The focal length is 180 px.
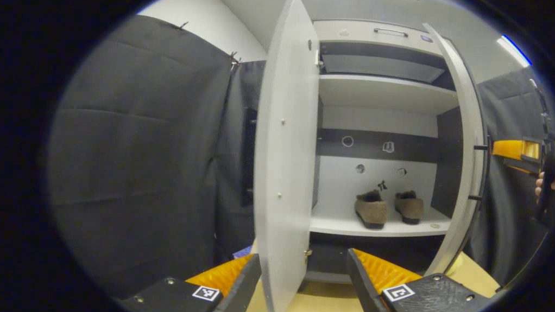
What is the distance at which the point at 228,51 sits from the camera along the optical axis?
122.4 centimetres

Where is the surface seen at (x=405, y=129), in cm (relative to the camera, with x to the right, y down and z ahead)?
(55.6, -14.4, 60.7)

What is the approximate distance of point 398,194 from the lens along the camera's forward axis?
59.6 centimetres

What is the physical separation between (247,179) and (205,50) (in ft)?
3.504

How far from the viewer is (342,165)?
72.2 cm

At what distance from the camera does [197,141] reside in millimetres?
919

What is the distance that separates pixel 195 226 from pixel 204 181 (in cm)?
29.9

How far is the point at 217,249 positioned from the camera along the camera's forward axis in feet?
3.028

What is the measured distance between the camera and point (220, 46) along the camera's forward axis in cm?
113.1

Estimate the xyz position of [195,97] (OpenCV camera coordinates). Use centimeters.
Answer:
(-49.8, -39.8, 90.8)

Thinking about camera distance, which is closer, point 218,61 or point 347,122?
point 347,122

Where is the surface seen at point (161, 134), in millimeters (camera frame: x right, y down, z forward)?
(-590, -134, 729)

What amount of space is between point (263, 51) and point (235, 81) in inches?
49.46

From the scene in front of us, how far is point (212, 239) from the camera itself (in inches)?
35.14

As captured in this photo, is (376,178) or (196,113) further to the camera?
(196,113)

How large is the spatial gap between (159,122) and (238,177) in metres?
0.567

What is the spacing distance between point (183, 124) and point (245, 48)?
1.297 metres

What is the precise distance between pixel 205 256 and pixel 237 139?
0.841 m

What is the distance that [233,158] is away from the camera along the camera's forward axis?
992 mm

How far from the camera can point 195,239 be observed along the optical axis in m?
0.799

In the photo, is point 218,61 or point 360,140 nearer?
point 360,140
